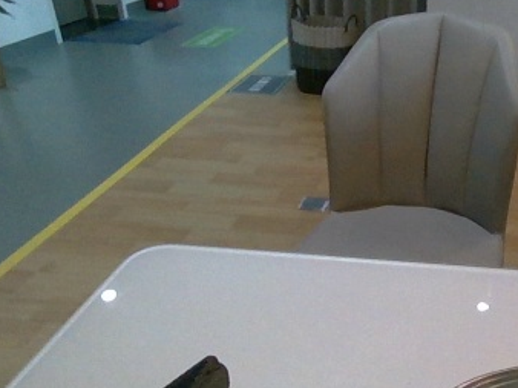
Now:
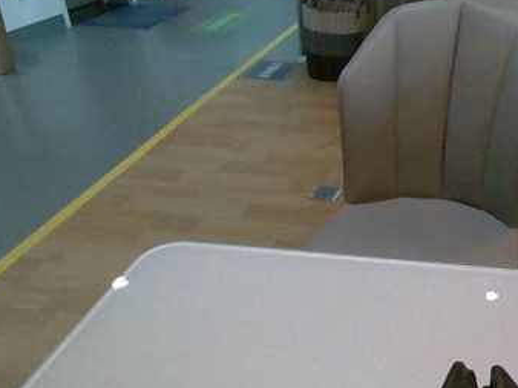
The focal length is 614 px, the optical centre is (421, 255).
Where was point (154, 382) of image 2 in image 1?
[139, 373]
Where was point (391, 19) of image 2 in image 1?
[374, 32]
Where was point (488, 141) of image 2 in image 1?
[469, 149]
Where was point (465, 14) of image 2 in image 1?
[445, 27]
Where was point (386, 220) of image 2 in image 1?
[371, 226]
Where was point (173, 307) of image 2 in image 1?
[159, 304]
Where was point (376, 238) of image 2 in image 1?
[361, 244]
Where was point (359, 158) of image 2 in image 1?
[344, 167]
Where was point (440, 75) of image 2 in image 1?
[422, 86]
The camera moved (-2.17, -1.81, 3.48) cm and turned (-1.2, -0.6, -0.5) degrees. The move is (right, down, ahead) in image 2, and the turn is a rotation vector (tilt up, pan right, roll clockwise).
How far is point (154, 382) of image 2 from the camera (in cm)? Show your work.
In image 1: (139, 373)
Lens distortion: small
With the camera's turn undone = (139, 373) rotated by (1.2, 0.6, 0.5) degrees = (147, 357)
Parallax in y = 357 - 382 = -25 px
Pixels from centre = 357 - 255 = 102 px
Depth = (focal length × move down - pixels from centre × move ahead) / parallax = (614 × (-1.81) - 102 × 3.48) / (-25) = (-1111.34 - 354.96) / (-25) = -1466.3 / (-25) = 58.7 cm
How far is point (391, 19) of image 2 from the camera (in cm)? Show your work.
In image 1: (374, 32)
Lens distortion: small
With the camera's turn undone = (374, 32) rotated by (1.2, 0.6, 0.5) degrees = (382, 17)
Parallax in x = 382 - 391 = -9 px, too small to triangulate
Estimated depth ≈ 133.7 cm
